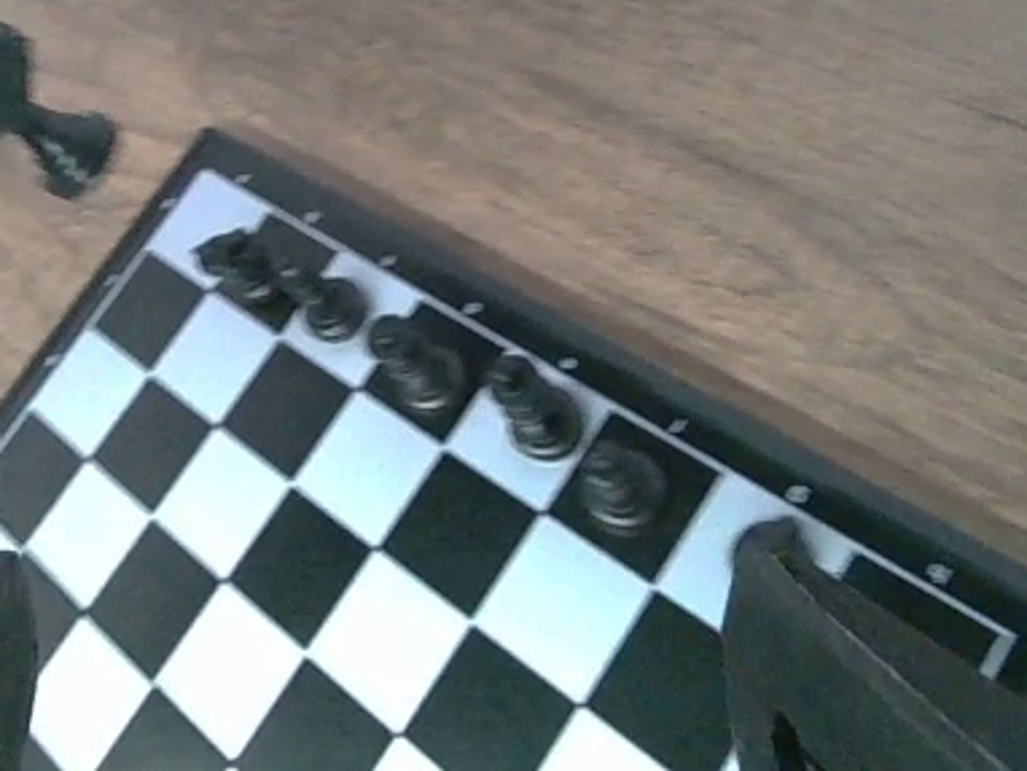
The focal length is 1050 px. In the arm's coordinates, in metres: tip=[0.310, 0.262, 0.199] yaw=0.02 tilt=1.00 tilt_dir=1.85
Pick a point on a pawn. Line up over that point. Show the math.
Pawn: pixel (332, 304)
Where the gripper would land: (650, 746)
Offset right in the image ≈ -0.073 m
Offset up in the image ≈ 0.112 m
Image right, in the arm's axes = (cos(yaw), sin(yaw)) = (cos(0.02), sin(0.02)) = (1.000, 0.020)
Image up, in the arm's axes = (-sin(yaw), cos(yaw)) = (-0.020, 1.000)
Move = offset right × image right + offset up × image up = -0.073 × (1.000, 0.020) + 0.112 × (-0.020, 1.000) = (-0.075, 0.111) m
Goal = tip + move = (0.310, 0.262) + (-0.075, 0.111) = (0.235, 0.373) m
Length of the move = √((-0.075)² + 0.111²) = 0.134 m
Lined up before the move (within 0.02 m)? 0.134 ≥ 0.02, so no
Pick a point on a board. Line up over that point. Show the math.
Board: pixel (350, 643)
Where the gripper would land: (650, 746)
Offset right in the image ≈ -0.072 m
Offset up in the image ≈ 0.024 m
Image right, in the arm's axes = (cos(yaw), sin(yaw)) = (cos(0.02), sin(0.02)) = (1.000, 0.020)
Image up, in the arm's axes = (-sin(yaw), cos(yaw)) = (-0.020, 1.000)
Move = offset right × image right + offset up × image up = -0.072 × (1.000, 0.020) + 0.024 × (-0.020, 1.000) = (-0.072, 0.023) m
Goal = tip + move = (0.310, 0.262) + (-0.072, 0.023) = (0.238, 0.285) m
Length of the move = √((-0.072)² + 0.023²) = 0.076 m
Lined up before the move (within 0.02 m)? 0.076 ≥ 0.02, so no
